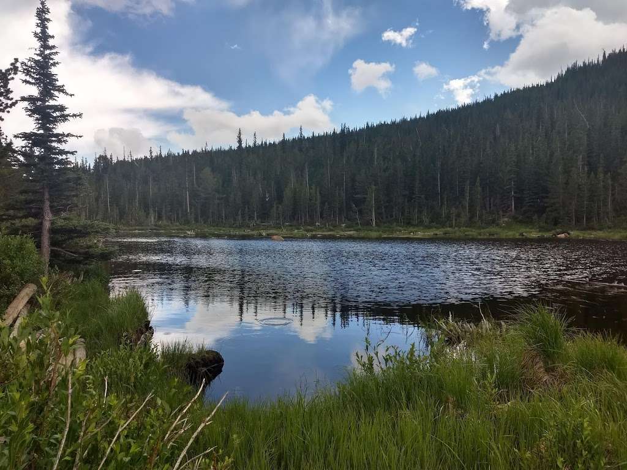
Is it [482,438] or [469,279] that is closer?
[482,438]

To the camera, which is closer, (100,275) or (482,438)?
(482,438)

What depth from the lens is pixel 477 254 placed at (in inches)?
1670

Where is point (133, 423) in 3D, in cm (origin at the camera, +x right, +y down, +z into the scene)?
(-154, 161, 320)

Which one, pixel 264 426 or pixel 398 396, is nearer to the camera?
pixel 264 426

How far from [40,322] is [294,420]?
3.24 meters

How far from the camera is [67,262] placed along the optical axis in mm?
20078

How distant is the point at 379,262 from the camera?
36875mm

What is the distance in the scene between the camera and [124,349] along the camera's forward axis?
8273 millimetres

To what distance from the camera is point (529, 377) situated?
698cm

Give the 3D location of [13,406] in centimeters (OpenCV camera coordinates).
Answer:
(-181, 103, 225)

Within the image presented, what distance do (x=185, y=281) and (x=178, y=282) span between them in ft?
1.52

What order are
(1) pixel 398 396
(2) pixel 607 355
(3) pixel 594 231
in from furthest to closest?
1. (3) pixel 594 231
2. (2) pixel 607 355
3. (1) pixel 398 396

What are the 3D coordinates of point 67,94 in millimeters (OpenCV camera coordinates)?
(-12854, -7348, 19562)

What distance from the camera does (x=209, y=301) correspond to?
2025cm

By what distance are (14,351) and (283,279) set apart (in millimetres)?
25250

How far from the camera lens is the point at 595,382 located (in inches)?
247

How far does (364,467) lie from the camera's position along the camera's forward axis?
3.84 m

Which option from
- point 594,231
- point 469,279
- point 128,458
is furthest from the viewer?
point 594,231

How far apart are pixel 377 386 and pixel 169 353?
6367 millimetres

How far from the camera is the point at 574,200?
79375 mm

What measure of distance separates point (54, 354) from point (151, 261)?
37.4 metres

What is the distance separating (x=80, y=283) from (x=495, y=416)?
61.7 feet
